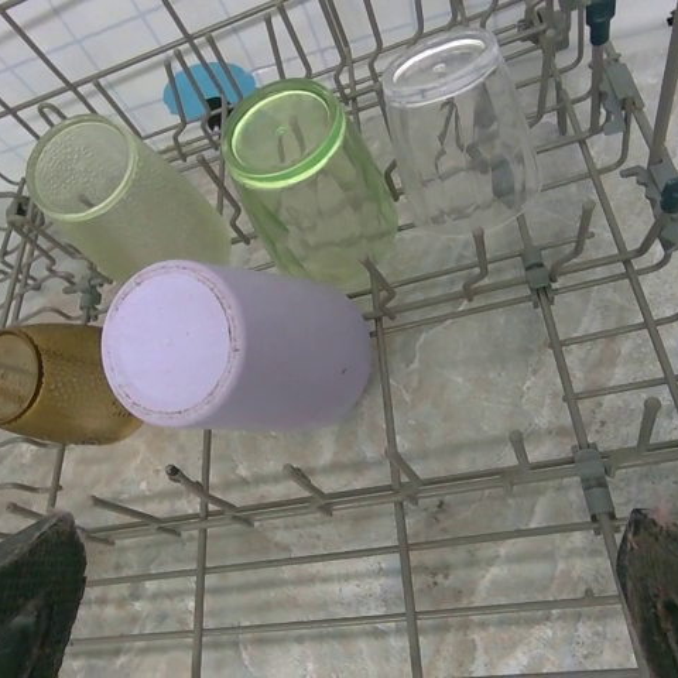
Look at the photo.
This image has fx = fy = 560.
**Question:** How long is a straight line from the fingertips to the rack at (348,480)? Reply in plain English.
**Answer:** Looks like 224 millimeters.

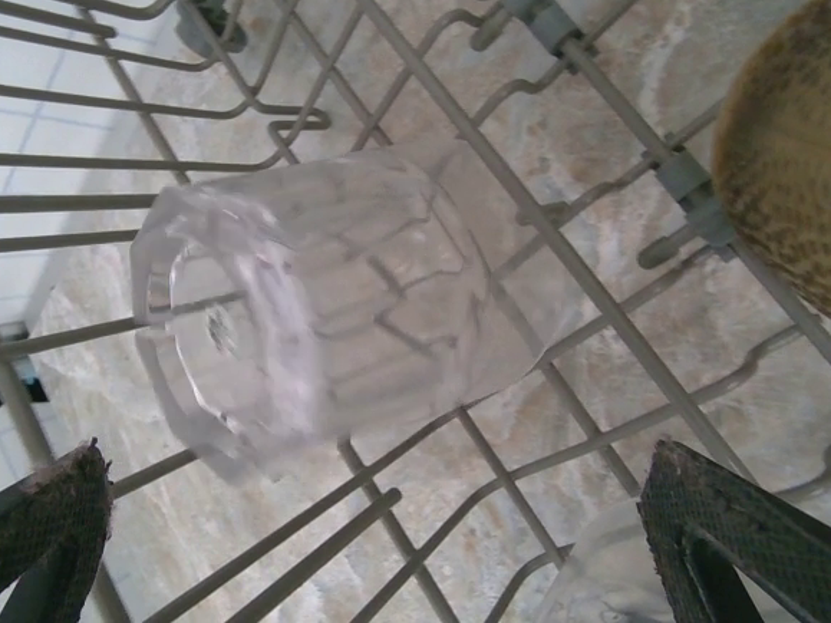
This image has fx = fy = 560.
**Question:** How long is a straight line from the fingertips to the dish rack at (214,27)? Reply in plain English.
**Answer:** Looks like 237 millimeters.

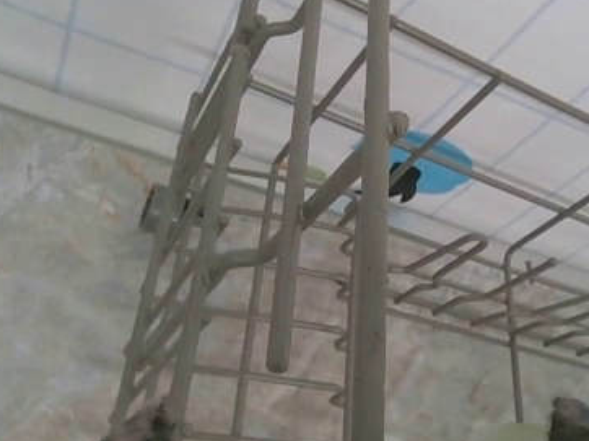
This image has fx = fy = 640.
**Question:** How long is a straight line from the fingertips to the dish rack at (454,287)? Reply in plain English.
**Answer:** Looks like 345 millimeters.

